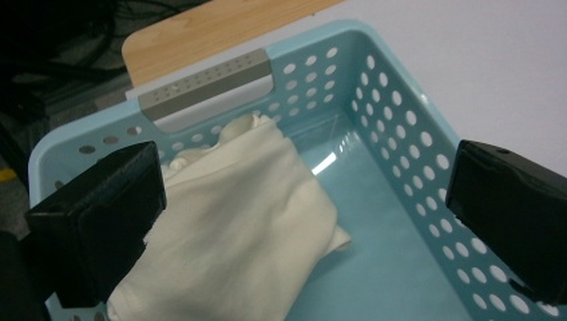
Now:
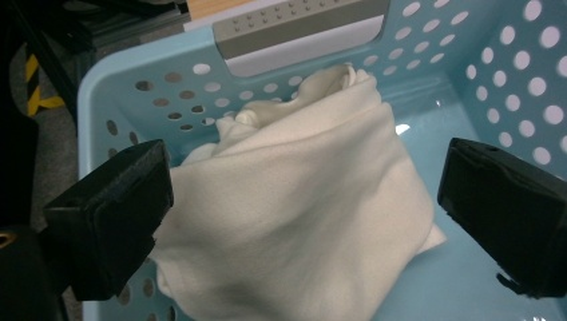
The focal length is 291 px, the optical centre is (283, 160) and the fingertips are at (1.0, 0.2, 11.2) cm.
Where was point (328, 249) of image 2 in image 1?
[248, 259]
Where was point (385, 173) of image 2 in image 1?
[292, 192]
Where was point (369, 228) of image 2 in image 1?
[281, 237]
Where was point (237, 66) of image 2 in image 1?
[164, 125]
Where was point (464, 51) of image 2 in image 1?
[346, 91]
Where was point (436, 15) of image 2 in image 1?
[311, 70]
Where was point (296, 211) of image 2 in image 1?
[210, 229]
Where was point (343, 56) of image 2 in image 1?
[250, 107]
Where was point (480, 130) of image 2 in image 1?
[370, 148]
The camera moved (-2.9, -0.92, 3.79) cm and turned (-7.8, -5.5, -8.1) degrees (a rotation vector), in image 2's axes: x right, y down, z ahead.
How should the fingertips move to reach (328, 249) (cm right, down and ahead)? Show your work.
In image 1: (248, 259)
Lens distortion: small
Corrected for the turn = (248, 259) rotated by (7.8, 5.5, 8.1) degrees = (267, 212)
Disparity in x = 267 - 328 = -61 px
Pixels from centre = 267 - 283 = -16 px
Depth = (focal length × move right - pixels from centre × move ahead) / disparity = (291 × (-2.9) - (-16) × 3.79) / (-61) = (-843.9 - (-60.64)) / (-61) = -783.26 / (-61) = 12.8 cm
Right of the camera = (x - centre x) × depth / focal length = (328 - 283) × 12.8 / 291 = 2.0 cm
Down from the camera = (y - centre y) × depth / focal length = (249 - 160) × 12.8 / 291 = 3.9 cm
Offset = (right, down, depth) - fingertips = (2.0, 3.9, 12.8) - (1.0, 0.2, 11.2) = (1.0, 3.7, 1.6) cm
Between the fingers? no
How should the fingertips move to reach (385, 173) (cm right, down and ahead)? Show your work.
In image 1: (292, 192)
Lens distortion: small
Corrected for the turn = (292, 192) rotated by (7.8, 5.5, 8.1) degrees = (318, 155)
Disparity in x = 318 - 385 = -67 px
Pixels from centre = 318 - 283 = 35 px
Depth = (focal length × move right - pixels from centre × move ahead) / disparity = (291 × (-2.9) - 35 × 3.79) / (-67) = (-843.9 - 132.65) / (-67) = -976.55 / (-67) = 14.6 cm
Right of the camera = (x - centre x) × depth / focal length = (385 - 283) × 14.6 / 291 = 5.1 cm
Down from the camera = (y - centre y) × depth / focal length = (173 - 160) × 14.6 / 291 = 0.7 cm
Offset = (right, down, depth) - fingertips = (5.1, 0.7, 14.6) - (1.0, 0.2, 11.2) = (4.1, 0.5, 3.4) cm
Between the fingers? no
